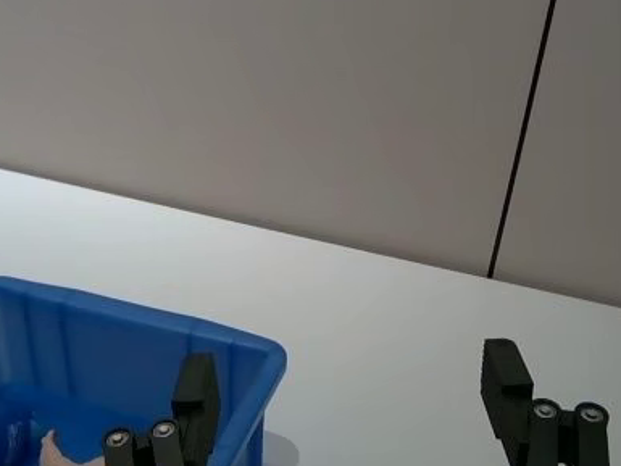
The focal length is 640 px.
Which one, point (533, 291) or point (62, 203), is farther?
point (62, 203)

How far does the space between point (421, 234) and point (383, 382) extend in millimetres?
167

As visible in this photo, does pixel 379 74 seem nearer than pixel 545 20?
No

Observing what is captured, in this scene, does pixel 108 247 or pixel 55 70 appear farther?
pixel 55 70

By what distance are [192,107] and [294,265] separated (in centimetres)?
16.6

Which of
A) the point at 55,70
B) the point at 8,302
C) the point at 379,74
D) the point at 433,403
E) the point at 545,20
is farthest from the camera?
the point at 55,70

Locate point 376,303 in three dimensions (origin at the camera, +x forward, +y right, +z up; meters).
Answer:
(0.484, 0.050, -0.054)

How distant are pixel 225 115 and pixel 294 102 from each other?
65 mm

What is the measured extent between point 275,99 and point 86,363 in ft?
0.881

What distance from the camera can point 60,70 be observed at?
22.73 inches

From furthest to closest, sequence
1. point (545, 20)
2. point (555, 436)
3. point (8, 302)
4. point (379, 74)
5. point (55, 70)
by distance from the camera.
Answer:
point (55, 70)
point (379, 74)
point (545, 20)
point (8, 302)
point (555, 436)

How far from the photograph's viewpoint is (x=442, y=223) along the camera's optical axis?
52.9cm

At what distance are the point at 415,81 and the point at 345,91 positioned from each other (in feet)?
0.185

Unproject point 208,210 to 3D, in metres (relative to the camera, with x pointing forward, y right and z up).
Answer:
(0.593, -0.094, 0.021)

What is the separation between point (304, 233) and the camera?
574 mm

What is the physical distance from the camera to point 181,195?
1.953 feet

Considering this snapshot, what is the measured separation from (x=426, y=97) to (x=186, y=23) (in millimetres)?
208

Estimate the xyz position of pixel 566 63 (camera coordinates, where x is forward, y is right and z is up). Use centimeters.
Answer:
(44.5, 18.5, 12.2)

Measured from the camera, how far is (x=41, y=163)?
2.058 feet

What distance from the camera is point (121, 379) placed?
354mm

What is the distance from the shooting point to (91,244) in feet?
1.742

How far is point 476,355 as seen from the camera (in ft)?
1.440

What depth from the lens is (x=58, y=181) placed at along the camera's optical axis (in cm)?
62.8
